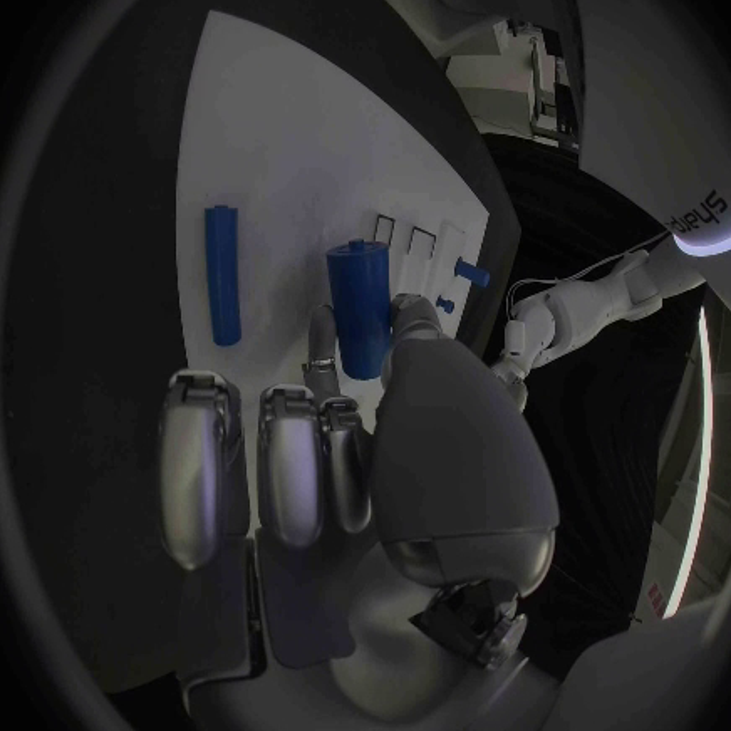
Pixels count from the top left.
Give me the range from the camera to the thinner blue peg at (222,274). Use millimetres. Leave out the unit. 82
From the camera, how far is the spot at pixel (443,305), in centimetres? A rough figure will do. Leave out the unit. 26
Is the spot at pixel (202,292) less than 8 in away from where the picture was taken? Yes.
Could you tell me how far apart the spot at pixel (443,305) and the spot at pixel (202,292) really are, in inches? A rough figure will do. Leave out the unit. 9
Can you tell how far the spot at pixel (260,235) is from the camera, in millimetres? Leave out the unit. 101
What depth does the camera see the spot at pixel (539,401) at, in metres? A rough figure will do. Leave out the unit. 0.73
